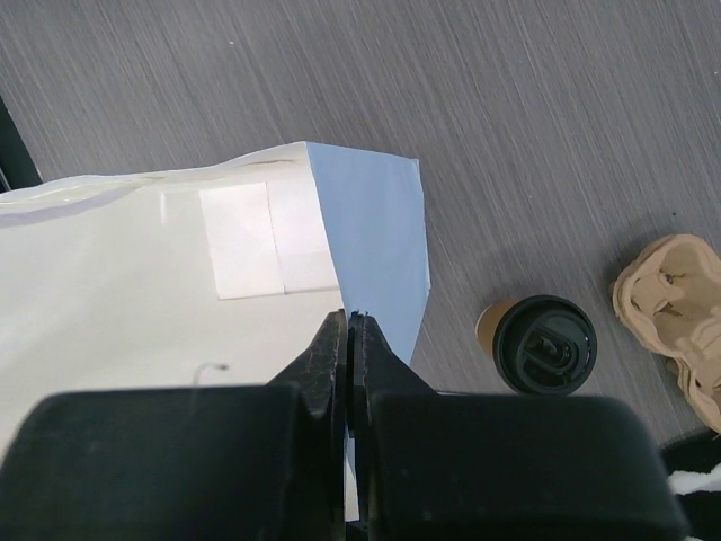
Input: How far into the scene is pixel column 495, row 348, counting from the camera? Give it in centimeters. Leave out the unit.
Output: 37.1
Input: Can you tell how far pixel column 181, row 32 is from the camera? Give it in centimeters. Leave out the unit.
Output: 41.5
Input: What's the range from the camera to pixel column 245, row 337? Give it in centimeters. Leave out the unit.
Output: 42.9
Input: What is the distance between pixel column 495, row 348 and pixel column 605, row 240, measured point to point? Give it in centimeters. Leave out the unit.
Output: 19.8
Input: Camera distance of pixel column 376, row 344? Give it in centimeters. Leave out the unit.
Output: 11.1
